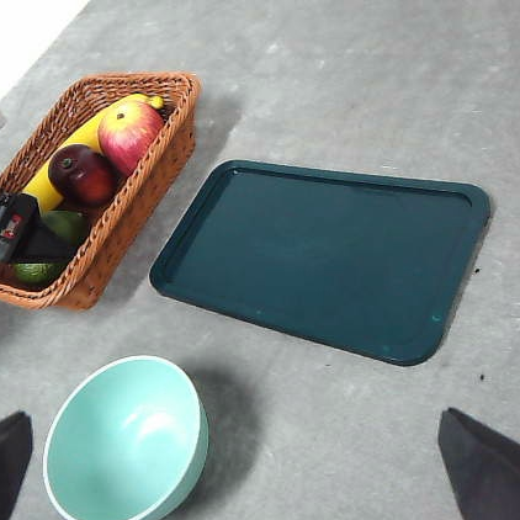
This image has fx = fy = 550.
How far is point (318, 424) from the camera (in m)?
0.389
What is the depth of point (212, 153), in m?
0.594
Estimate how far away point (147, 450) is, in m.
0.420
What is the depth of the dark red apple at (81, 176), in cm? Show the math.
Physical span: about 5.2 cm
Edge pixels: (68, 198), (96, 154)
Span in pixels = sqrt((96 - 68)^2 + (198 - 154)^2) = 52 px
Distance = focal length * physical span / span in pixels = 550 * 5.2 / 52 = 55.0 cm
